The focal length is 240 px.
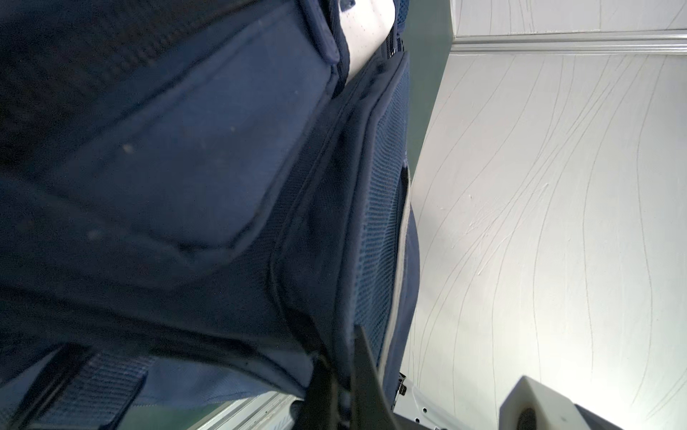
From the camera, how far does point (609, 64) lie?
1.812ft

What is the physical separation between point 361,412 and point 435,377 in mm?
783

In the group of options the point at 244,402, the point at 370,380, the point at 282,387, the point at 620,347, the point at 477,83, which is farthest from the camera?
the point at 477,83

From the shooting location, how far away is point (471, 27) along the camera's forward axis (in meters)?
0.65

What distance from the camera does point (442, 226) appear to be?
2.289 ft

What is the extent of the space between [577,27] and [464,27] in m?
0.24

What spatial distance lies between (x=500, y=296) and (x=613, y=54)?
589 mm

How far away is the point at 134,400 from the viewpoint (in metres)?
0.10

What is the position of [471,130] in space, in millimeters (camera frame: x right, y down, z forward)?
(369, -207, 680)

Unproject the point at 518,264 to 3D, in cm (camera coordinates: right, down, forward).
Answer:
(44.7, 13.1, 60.2)

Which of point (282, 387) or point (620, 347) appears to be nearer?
point (282, 387)

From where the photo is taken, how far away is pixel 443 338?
674 millimetres

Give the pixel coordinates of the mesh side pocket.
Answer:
(379, 230)

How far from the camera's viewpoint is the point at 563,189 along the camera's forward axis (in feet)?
1.88

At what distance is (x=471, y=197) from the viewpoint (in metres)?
0.67

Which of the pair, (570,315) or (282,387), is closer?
(282,387)

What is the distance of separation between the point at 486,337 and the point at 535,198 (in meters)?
0.35

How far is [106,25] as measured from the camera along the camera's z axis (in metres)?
0.05
